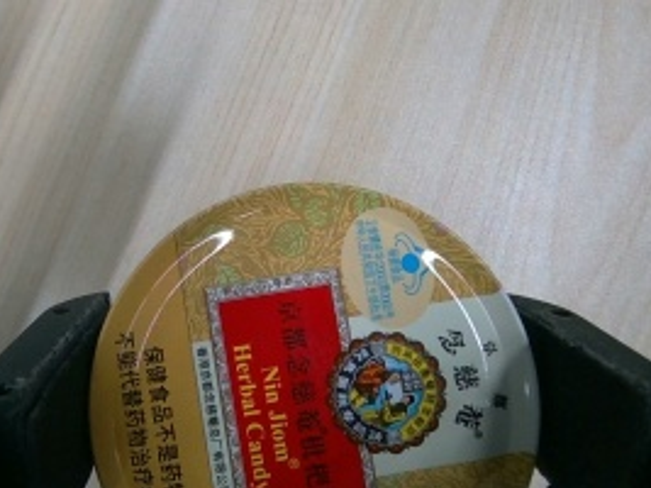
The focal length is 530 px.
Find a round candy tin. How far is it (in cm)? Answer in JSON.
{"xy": [315, 406], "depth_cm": 7.4}
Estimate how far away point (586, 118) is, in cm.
13.2
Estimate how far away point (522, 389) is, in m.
0.076
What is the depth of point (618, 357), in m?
0.073
